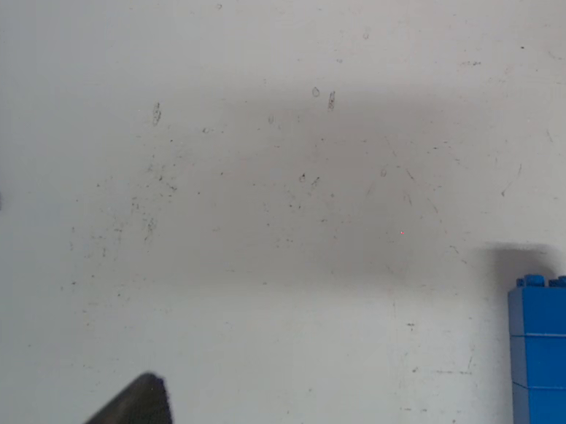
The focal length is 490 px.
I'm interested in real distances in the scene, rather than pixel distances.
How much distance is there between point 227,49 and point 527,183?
190 mm

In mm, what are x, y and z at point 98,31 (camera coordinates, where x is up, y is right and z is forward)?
(105, -109, 321)

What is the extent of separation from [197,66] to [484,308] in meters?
0.206

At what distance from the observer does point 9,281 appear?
0.297m

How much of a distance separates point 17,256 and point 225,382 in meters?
0.125

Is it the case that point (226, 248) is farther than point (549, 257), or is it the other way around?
point (226, 248)

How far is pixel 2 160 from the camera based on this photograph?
313 millimetres

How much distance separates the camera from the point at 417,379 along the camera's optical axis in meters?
0.242

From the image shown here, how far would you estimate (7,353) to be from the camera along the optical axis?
289 millimetres

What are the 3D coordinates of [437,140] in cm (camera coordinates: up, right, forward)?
(3.7, 8.5, 26.2)

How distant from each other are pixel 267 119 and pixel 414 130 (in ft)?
0.275

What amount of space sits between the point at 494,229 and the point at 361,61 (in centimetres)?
11.9

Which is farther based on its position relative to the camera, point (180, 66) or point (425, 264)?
point (180, 66)

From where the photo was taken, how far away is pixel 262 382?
0.258 metres

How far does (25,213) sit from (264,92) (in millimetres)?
135

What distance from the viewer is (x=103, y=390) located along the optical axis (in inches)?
10.81

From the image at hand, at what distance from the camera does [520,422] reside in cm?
21.3

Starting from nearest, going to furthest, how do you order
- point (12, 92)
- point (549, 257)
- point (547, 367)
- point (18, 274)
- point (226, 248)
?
point (547, 367)
point (549, 257)
point (226, 248)
point (18, 274)
point (12, 92)

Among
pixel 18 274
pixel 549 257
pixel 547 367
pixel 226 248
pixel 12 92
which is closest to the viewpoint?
pixel 547 367

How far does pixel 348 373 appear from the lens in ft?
0.820

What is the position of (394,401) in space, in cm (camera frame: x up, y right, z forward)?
(-8.1, 5.4, 24.2)

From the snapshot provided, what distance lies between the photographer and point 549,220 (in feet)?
0.787

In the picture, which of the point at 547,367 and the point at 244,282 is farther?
the point at 244,282
